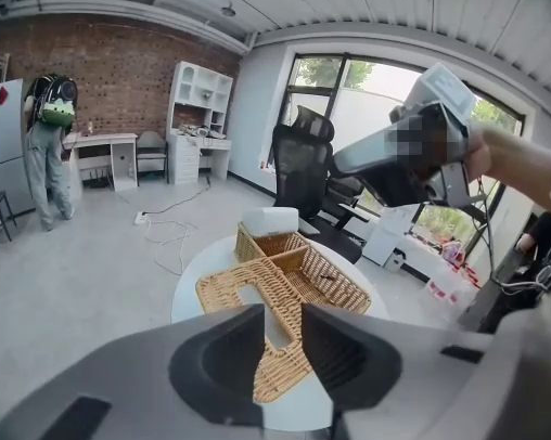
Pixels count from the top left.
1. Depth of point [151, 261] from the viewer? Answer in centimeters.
It's 107.5 cm away.
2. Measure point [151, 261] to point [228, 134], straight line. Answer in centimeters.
Looks like 309.0 cm.
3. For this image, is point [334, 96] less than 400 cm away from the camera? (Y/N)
Y
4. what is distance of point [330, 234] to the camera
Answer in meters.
Roughly 1.131 m.
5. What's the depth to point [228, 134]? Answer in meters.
The depth is 3.267 m.
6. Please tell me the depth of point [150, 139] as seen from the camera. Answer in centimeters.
It's about 217.8 cm away.
